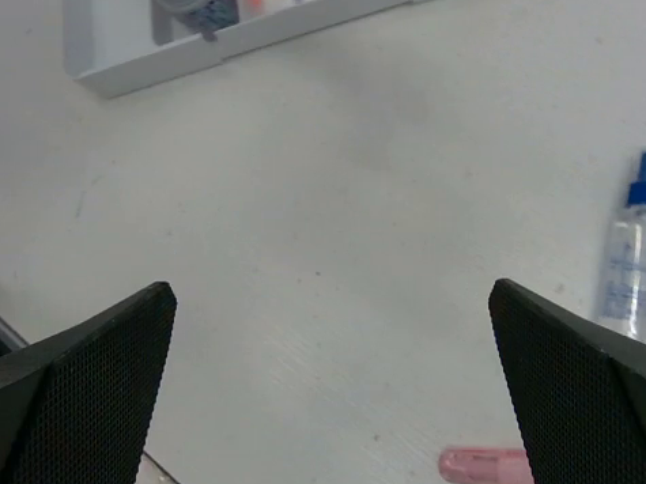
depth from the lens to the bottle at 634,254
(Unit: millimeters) 326 millimeters
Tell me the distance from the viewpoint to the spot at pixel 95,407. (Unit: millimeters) 105 millimeters
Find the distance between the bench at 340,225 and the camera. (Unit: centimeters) 40.9 centimeters
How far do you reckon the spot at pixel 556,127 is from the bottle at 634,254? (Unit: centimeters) 10.8 centimeters
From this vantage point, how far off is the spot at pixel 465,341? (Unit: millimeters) 368 millimeters
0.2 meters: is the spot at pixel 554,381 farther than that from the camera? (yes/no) no
